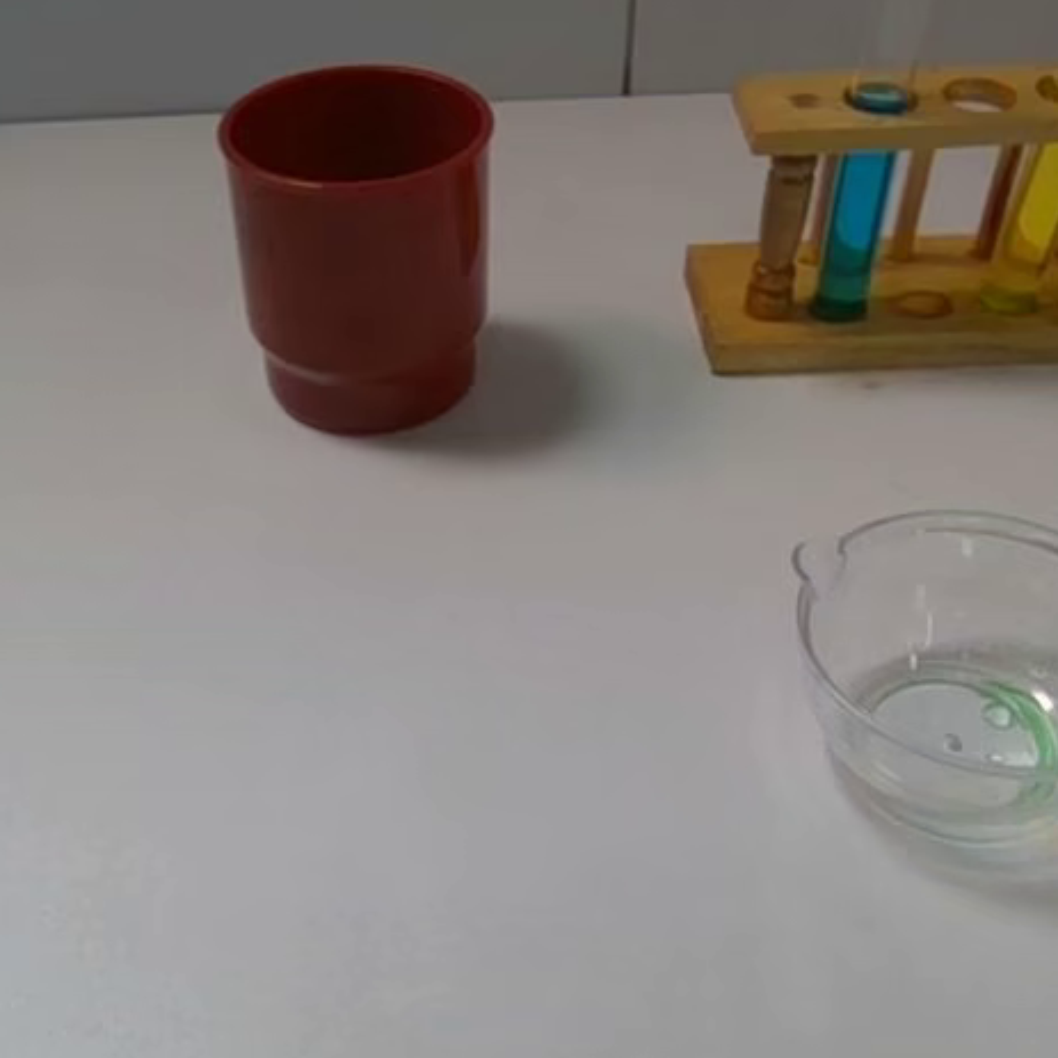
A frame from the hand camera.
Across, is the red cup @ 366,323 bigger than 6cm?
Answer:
Yes.
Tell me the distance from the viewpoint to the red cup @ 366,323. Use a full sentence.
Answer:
The depth of the red cup @ 366,323 is 44.2cm.
